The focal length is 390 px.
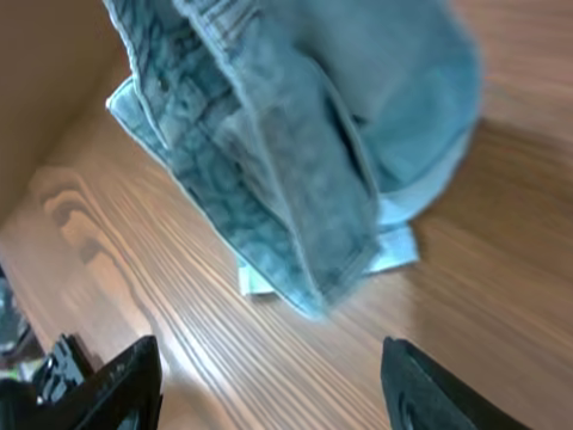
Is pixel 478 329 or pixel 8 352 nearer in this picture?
pixel 478 329

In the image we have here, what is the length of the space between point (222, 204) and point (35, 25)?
71.7 cm

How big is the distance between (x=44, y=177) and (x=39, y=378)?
0.411 meters

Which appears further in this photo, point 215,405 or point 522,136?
point 215,405

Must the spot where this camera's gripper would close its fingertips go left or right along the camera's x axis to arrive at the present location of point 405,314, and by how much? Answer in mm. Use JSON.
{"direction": "right", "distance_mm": 112}

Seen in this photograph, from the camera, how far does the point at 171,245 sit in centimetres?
53.5

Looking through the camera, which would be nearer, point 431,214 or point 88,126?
point 431,214

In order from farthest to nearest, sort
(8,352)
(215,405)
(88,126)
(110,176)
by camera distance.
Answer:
(8,352) → (88,126) → (110,176) → (215,405)

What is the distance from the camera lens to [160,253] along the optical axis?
540 millimetres

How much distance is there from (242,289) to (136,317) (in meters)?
0.175

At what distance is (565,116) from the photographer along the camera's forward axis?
35.2cm

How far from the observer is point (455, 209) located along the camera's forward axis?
0.371 meters

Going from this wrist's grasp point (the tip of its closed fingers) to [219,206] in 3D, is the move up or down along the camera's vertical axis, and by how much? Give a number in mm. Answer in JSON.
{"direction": "up", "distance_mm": 40}

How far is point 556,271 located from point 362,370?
0.608 ft

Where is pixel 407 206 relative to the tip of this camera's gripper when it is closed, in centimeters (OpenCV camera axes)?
(11.1, -4.3, 25.7)

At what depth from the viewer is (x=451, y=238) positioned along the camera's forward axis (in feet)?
1.193

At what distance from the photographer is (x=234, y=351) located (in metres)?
0.433

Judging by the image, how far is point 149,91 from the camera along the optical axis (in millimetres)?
193

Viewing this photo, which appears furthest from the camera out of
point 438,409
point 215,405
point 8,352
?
point 8,352

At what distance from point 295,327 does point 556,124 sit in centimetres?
31.5

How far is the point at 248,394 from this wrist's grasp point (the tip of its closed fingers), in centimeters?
35.1

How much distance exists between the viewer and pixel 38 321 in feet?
2.047

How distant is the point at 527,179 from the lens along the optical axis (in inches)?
13.77

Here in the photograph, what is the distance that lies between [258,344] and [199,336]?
0.276 feet

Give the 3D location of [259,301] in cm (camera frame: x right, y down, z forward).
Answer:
(-3.1, 9.8, 43.9)

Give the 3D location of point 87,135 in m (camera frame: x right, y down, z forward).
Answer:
(-0.387, -0.154, 0.743)

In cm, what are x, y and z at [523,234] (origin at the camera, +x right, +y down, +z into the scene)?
(20.5, 1.7, 33.7)
